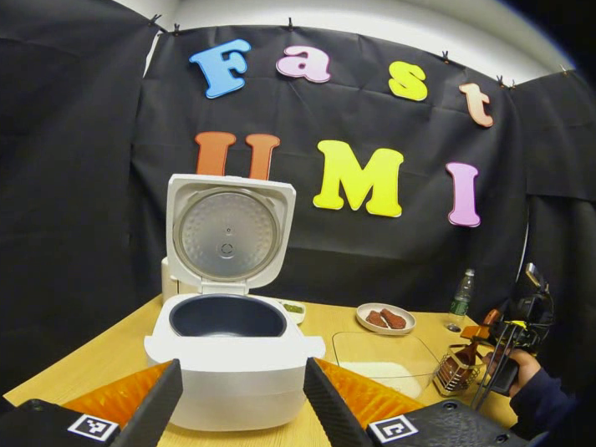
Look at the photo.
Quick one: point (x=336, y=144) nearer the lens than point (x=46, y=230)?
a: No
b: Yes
a
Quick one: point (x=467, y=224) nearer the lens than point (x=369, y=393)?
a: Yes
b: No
b
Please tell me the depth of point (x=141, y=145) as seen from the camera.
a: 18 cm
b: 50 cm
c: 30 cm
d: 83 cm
d
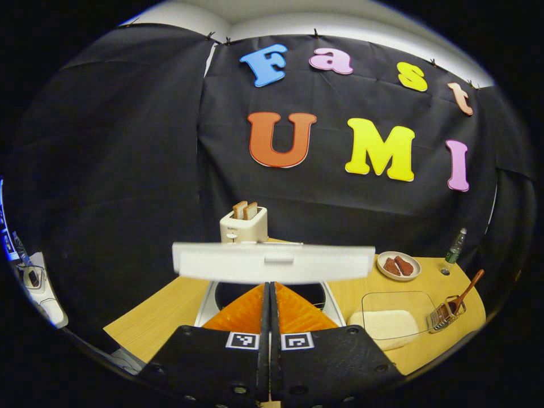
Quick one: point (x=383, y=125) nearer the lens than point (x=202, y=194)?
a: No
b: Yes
b
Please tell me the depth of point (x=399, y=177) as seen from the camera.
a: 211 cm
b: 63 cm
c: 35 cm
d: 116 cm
b
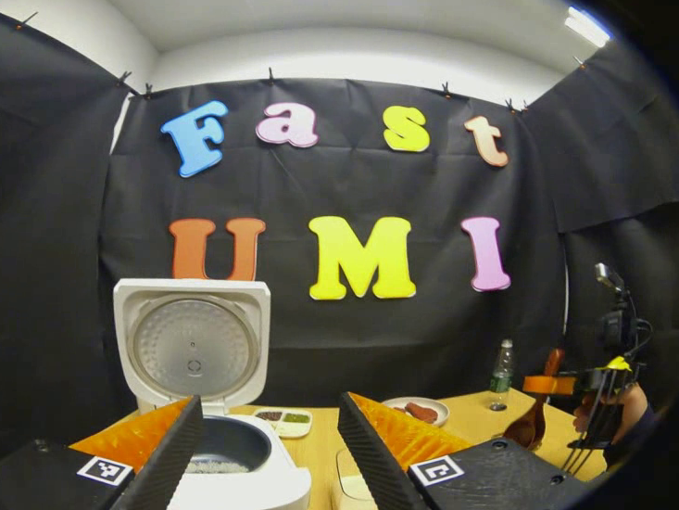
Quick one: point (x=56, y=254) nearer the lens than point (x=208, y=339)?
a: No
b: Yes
a
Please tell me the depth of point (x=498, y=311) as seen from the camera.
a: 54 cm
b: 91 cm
b
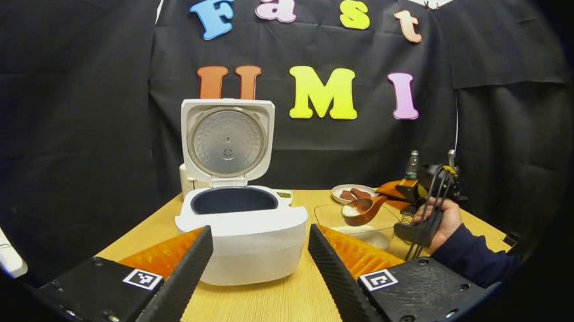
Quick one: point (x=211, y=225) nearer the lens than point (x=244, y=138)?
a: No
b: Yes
b
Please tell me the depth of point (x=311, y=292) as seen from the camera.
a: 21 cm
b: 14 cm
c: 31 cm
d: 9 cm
c
